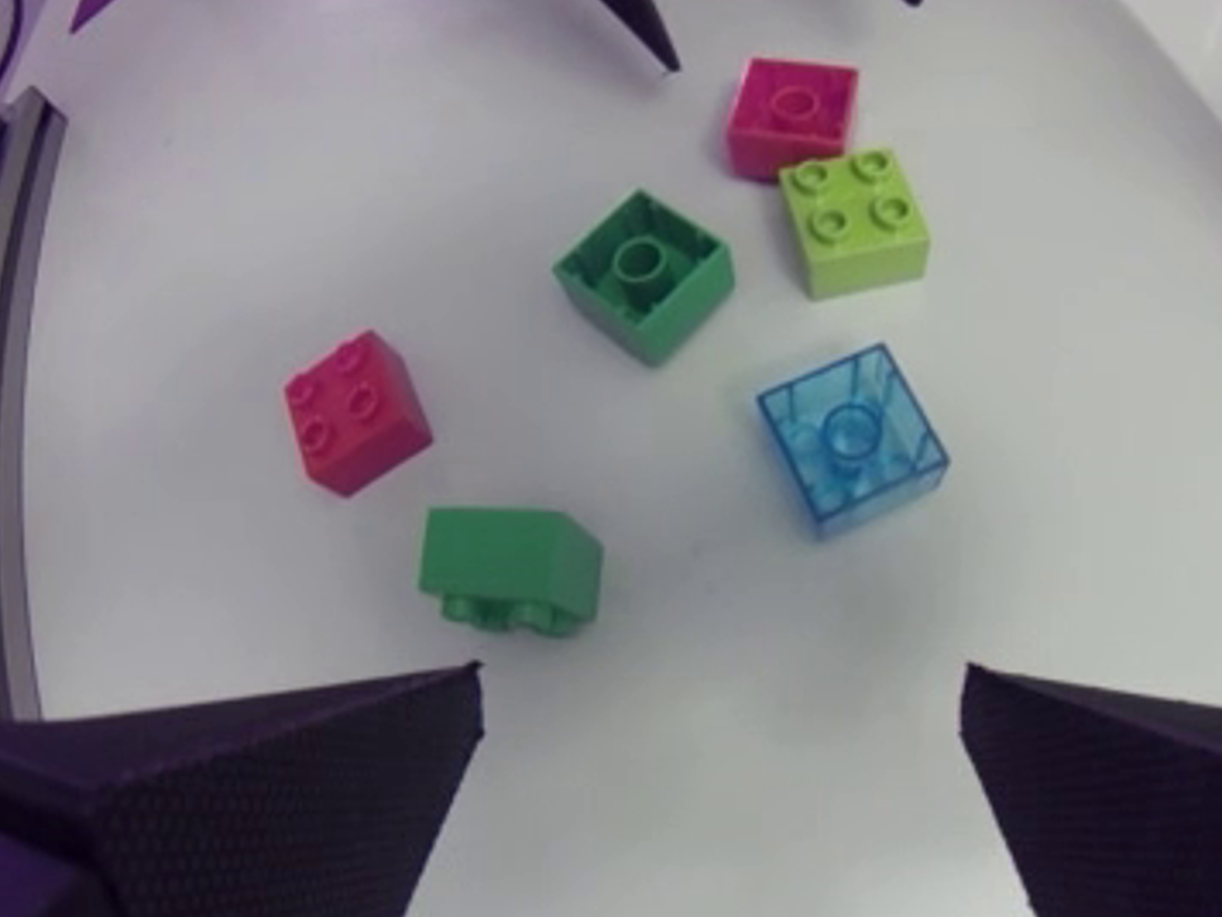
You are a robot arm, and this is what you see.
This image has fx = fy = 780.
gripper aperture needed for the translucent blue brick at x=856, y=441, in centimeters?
Side to side, the width of the translucent blue brick at x=856, y=441 is about 3.1 cm.
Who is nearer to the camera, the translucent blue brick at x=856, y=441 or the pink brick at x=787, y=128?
Of the pink brick at x=787, y=128 and the translucent blue brick at x=856, y=441, the one nearer the lens is the translucent blue brick.
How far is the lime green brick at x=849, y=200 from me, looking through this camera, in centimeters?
Along the camera's viewing axis, the lime green brick at x=849, y=200 is 18.7 cm out.
